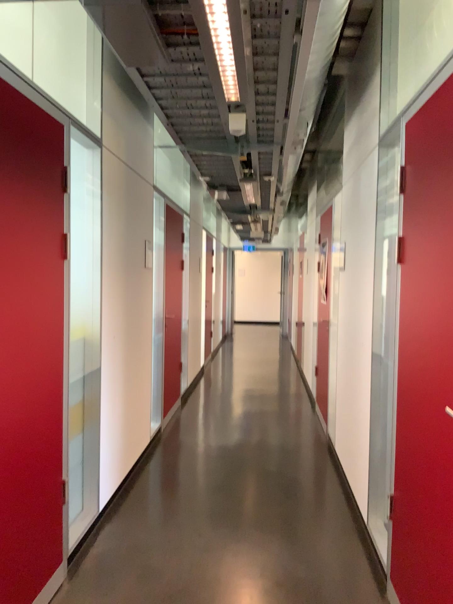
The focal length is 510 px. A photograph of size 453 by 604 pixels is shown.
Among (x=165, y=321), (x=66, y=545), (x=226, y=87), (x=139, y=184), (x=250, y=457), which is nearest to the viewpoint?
(x=226, y=87)

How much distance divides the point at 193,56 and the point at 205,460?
309 centimetres

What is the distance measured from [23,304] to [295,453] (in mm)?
2967

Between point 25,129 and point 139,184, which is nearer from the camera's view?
point 25,129

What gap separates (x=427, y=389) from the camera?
1.80 m

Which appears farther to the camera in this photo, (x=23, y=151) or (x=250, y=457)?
(x=250, y=457)

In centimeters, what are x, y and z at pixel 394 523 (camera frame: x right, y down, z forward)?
(71, 95, 214)

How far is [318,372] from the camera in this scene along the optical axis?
188 inches

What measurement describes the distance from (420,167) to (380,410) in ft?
3.80

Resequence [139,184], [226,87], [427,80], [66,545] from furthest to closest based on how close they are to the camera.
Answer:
[139,184], [66,545], [226,87], [427,80]

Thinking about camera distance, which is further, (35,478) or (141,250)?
(141,250)

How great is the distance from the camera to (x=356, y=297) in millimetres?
3469

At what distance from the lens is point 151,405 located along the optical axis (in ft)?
14.1

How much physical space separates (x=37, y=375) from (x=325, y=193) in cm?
318

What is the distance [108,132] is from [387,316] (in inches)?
67.1

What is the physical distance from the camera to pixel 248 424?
4.90 meters

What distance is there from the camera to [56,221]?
7.43 feet

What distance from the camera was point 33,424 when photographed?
2.11 metres

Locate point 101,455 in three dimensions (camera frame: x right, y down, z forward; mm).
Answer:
(-701, 863, 2814)

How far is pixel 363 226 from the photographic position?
316 centimetres

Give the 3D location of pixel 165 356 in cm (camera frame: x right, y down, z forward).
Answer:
(-58, 52, 468)

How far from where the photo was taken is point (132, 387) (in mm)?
3684

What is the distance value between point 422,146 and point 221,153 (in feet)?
7.67
